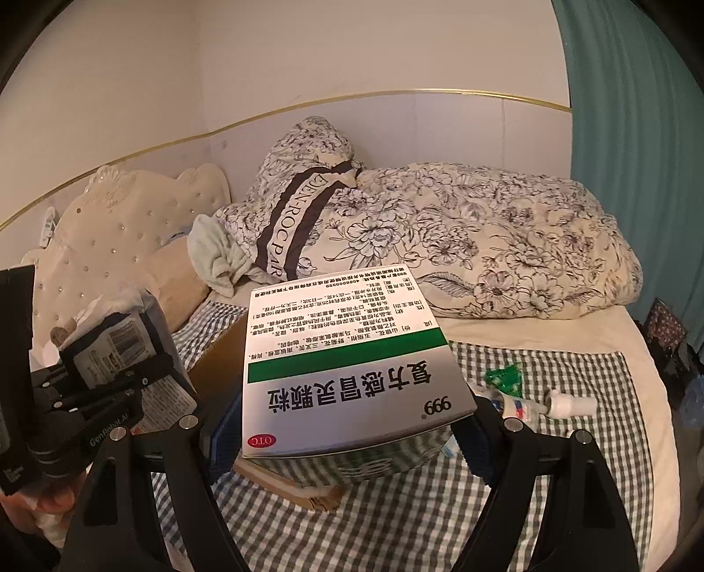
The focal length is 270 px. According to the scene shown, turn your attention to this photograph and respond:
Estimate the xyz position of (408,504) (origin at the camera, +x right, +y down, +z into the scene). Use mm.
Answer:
(74, 269, 269)

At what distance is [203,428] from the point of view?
0.070 meters

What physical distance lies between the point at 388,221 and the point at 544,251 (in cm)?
38.2

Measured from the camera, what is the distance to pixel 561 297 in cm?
47.8

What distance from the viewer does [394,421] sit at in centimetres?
7.4

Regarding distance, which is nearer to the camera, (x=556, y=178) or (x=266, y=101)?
(x=556, y=178)

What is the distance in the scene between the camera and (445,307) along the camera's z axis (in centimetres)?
55.1

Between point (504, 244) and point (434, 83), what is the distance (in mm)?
860

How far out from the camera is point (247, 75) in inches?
43.84

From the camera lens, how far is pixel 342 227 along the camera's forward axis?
1.970 feet

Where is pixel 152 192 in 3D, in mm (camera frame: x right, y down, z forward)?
(-1065, -557, 1092)

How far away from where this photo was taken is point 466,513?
241 mm

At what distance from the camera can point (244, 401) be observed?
0.263ft

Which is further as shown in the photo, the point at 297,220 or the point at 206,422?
the point at 297,220

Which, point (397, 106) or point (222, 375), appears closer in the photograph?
point (222, 375)

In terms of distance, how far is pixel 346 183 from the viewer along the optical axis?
764 millimetres

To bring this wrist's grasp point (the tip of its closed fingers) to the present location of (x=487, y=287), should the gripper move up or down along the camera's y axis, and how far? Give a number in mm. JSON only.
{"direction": "up", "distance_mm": 54}

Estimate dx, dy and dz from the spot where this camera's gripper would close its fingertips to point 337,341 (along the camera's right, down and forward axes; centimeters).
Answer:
(-0.6, -2.0, -3.3)

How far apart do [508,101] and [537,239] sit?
0.745 m

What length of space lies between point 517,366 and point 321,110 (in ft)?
4.403

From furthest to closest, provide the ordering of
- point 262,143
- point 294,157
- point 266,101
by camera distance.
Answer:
point 262,143, point 266,101, point 294,157

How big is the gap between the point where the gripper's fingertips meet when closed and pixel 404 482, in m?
0.283

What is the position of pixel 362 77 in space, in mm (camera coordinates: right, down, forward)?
(52, -1011, 960)

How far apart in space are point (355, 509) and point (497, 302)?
46.8 cm

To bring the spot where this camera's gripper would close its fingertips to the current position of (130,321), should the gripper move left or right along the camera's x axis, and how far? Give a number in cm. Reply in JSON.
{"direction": "left", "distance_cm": 15.5}

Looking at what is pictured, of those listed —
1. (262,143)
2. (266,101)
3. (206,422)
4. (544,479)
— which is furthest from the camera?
(262,143)

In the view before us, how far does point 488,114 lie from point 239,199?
1546 mm
